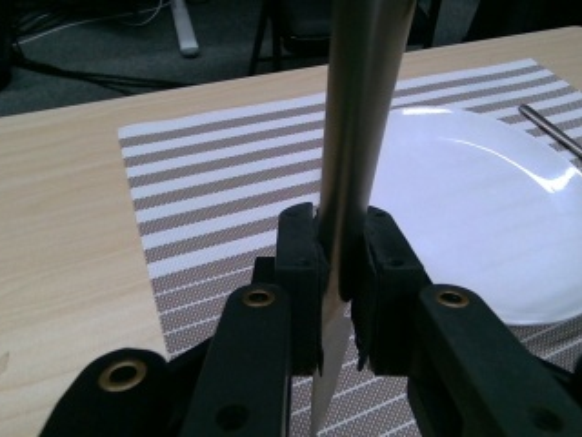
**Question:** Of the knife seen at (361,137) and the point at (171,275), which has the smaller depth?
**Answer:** The knife seen at (361,137), I think.

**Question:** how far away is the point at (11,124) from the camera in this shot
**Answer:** That's 322 mm.

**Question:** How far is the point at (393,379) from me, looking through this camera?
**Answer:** Roughly 211 mm from the viewpoint.

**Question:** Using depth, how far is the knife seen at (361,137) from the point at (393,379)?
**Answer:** That's roughly 181 mm.

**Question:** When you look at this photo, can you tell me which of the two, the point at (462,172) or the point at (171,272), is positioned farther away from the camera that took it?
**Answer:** Probably the point at (462,172).

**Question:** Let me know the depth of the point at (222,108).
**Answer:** 352 mm, roughly.

